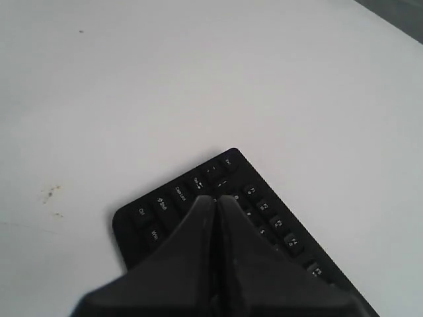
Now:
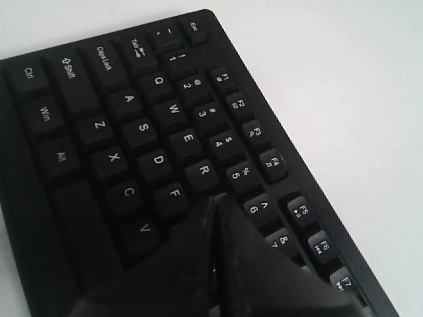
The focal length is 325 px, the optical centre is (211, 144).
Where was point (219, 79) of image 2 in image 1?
[249, 192]
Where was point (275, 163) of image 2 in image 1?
[295, 242]
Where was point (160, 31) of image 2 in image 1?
[209, 169]
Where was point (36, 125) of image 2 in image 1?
[151, 242]
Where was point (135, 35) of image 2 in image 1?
[195, 174]
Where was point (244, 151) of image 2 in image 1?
[274, 237]
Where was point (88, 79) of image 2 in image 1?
[174, 208]
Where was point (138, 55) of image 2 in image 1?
[199, 187]
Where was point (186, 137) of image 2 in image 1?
hidden
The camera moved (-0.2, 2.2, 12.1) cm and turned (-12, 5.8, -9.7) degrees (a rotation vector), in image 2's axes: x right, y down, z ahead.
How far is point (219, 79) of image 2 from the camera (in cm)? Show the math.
Match in image 1: (249, 192)
Lens distortion: small
Corrected for the turn = (249, 192) rotated by (12, -5.8, 9.7) degrees = (213, 127)
Shift in y = 127 − 79 = 48 px
Pixels from centre = 127 − 144 = -17 px
Depth = (focal length × move down − pixels from centre × move ahead) ÷ shift = (325 × 2.2 − (-17) × 12.1) ÷ 48 = (715 − (-205.7)) ÷ 48 = 920.7 ÷ 48 = 19.2 cm
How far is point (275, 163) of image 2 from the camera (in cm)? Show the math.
Match in image 1: (295, 242)
Lens distortion: small
Corrected for the turn = (295, 242) rotated by (12, -5.8, 9.7) degrees = (247, 179)
Shift in x = 247 − 275 = -28 px
Pixels from centre = 247 − 211 = 36 px
Depth = (focal length × move right − pixels from centre × move ahead) ÷ shift = (325 × (-0.2) − 36 × 12.1) ÷ (-28) = (-65 − 435.6) ÷ (-28) = -500.6 ÷ (-28) = 17.9 cm
